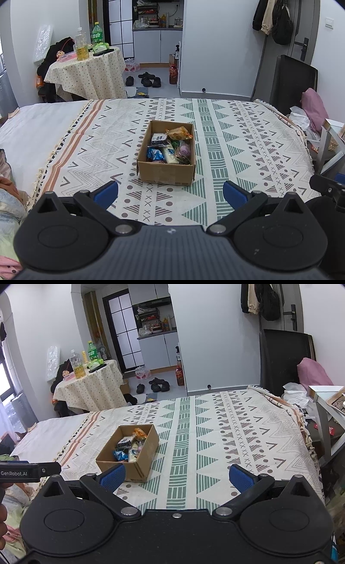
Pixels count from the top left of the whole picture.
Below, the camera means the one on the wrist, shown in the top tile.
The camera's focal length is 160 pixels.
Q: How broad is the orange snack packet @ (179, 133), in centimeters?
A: A grasp on the orange snack packet @ (179, 133) requires a jaw opening of about 4.4 centimeters.
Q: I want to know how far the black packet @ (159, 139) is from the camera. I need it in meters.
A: The distance from the camera to the black packet @ (159, 139) is 0.535 meters.
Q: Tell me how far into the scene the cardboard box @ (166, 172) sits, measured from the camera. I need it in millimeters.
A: Measured from the camera, the cardboard box @ (166, 172) is 430 millimeters away.
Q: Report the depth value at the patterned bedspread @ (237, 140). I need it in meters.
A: Looking through the camera, the patterned bedspread @ (237, 140) is about 0.649 meters away.
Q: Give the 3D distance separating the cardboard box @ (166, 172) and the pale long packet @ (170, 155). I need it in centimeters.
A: The direct distance between the cardboard box @ (166, 172) and the pale long packet @ (170, 155) works out to 10.2 centimeters.
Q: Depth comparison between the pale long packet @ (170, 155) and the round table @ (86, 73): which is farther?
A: Checking the pale long packet @ (170, 155) against the round table @ (86, 73), the farther from the camera turns out to be the round table.
